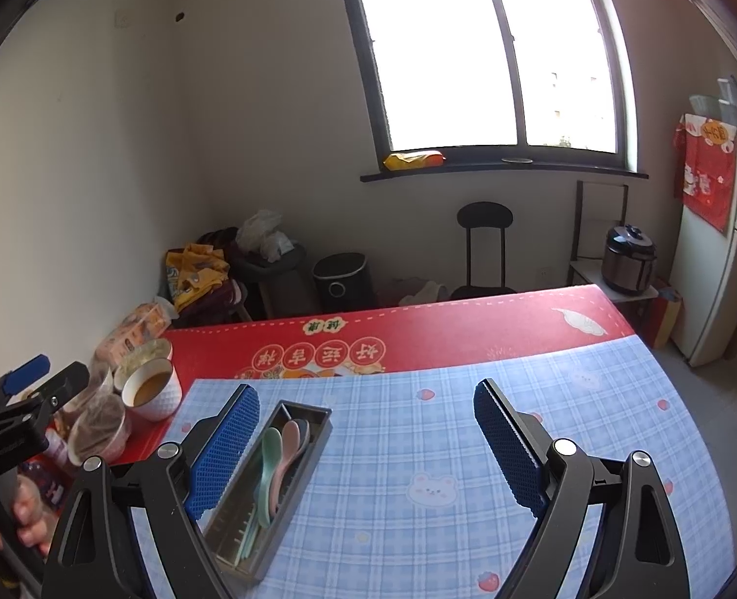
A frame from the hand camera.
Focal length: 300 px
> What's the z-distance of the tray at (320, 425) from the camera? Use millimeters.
407 mm.
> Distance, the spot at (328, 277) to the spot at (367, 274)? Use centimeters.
17.3 cm.
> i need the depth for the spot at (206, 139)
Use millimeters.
1131 mm.
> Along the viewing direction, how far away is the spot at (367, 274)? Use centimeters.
128.3 cm.
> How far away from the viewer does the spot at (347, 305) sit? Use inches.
49.7 in.
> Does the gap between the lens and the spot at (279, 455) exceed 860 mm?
No.
